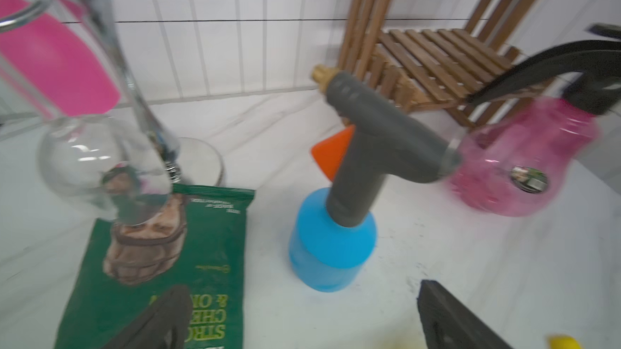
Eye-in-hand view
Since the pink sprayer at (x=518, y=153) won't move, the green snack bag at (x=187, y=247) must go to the right in the image to meet it.
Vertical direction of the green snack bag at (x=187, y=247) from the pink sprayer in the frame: down
